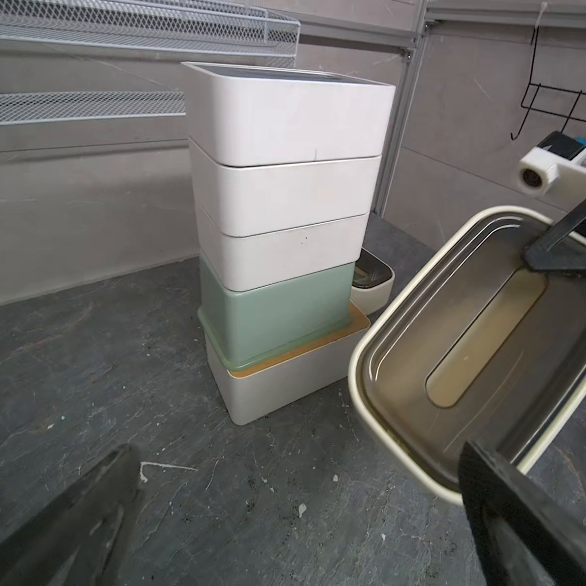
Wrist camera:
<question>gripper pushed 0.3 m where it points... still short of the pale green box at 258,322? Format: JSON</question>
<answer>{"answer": false}</answer>
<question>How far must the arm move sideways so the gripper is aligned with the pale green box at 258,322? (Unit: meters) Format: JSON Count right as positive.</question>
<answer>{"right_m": -0.047}</answer>
